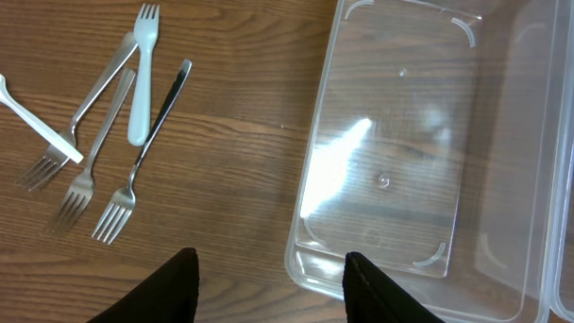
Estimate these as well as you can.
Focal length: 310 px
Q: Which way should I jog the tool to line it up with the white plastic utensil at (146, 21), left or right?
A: left
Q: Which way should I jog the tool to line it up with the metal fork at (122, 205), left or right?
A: left
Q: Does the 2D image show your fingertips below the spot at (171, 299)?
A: no
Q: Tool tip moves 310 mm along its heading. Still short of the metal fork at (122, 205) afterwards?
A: no
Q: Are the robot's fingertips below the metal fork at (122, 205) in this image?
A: yes
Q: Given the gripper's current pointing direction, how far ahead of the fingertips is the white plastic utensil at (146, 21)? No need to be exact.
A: about 29 cm
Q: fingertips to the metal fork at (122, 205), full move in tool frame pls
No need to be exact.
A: left: 15 cm / down: 11 cm / forward: 18 cm
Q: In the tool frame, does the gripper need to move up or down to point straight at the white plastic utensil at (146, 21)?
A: up
